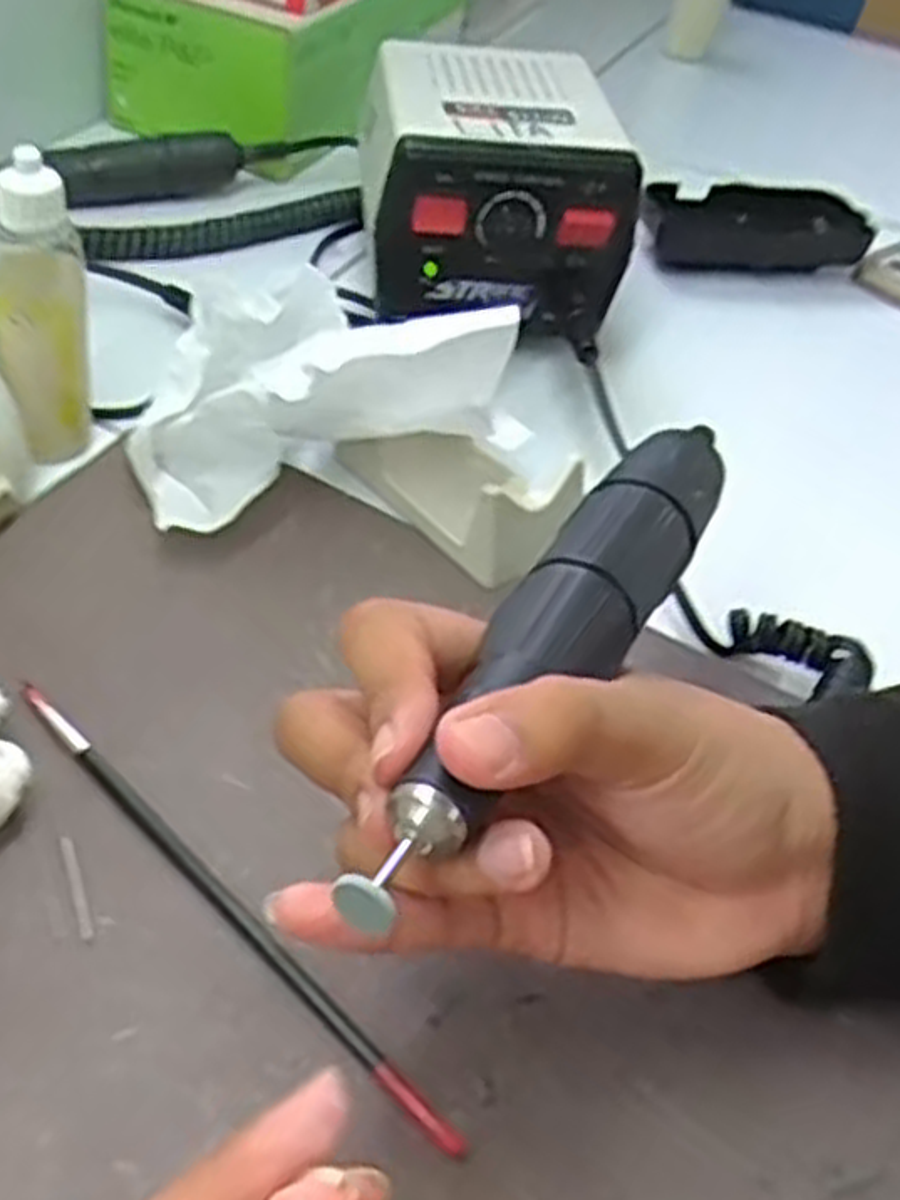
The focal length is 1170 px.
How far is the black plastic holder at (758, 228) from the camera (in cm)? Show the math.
Edges: (645, 224), (874, 234)
Physical size across the line of sight: about 11.9 cm
Size in the image = sqrt((874 - 645)^2 + (234 - 224)^2) = 229 px
Distance from the camera = focal length * physical size / size in the image = 1170 * 11.9 / 229 = 60.8 cm
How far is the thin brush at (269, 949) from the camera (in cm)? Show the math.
Edges: (24, 686), (465, 1157)
Physical size across the line of sight: about 16.4 cm
Size in the image = sqrt((465 - 24)^2 + (1157 - 686)^2) = 645 px
Distance from the camera = focal length * physical size / size in the image = 1170 * 16.4 / 645 = 29.7 cm
